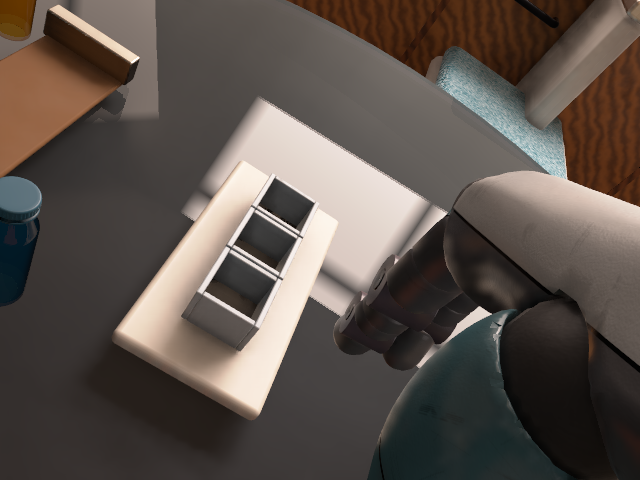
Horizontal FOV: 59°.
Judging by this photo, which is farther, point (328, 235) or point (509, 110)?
point (509, 110)

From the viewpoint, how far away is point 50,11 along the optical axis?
1.460 feet

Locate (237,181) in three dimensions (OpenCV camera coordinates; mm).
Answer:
(-66, -47, 454)

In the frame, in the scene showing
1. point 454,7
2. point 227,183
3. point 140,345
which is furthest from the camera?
point 454,7

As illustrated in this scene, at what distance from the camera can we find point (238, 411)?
34.2 cm

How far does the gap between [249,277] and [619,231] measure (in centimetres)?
29.8

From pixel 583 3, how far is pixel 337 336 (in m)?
1.601

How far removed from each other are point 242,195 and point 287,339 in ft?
0.414

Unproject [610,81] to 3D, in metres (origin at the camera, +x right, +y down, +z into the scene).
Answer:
(0.831, -0.454, 1.622)

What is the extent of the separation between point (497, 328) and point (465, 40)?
1.721m

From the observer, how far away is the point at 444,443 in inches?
3.79

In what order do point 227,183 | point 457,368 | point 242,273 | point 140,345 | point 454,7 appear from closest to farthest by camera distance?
point 457,368 < point 140,345 < point 242,273 < point 227,183 < point 454,7

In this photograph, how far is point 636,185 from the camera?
5.883ft

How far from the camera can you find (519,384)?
0.091 m

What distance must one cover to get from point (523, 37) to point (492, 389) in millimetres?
1726

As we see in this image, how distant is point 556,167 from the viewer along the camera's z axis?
1.381 metres

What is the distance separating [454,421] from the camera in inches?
3.76

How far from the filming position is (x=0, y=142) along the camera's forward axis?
1.232 feet

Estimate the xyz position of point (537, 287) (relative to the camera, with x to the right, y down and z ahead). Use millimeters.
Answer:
(39, 9, 102)

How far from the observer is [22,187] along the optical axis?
0.911 ft

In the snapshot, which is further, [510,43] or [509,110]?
[510,43]

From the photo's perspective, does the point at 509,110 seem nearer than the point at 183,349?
No

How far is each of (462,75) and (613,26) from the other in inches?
13.69
